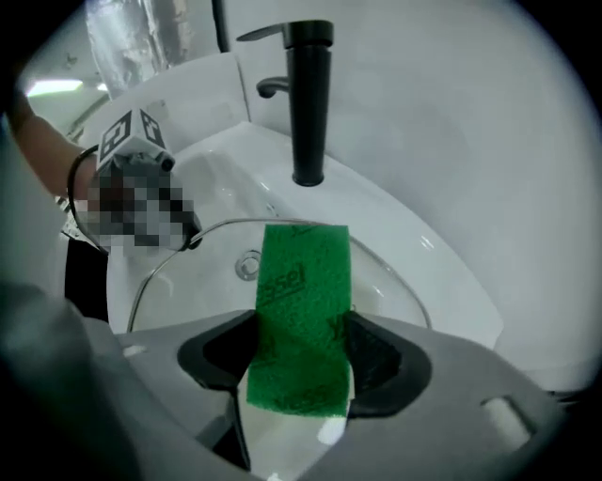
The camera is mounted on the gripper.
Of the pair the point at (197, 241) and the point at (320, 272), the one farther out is the point at (197, 241).
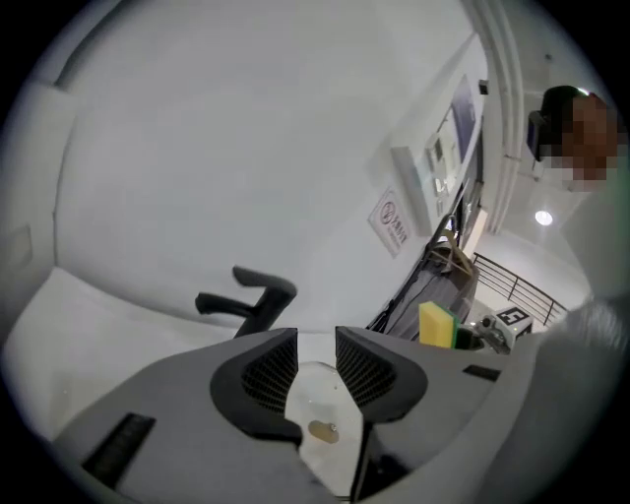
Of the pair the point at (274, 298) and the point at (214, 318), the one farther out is the point at (214, 318).
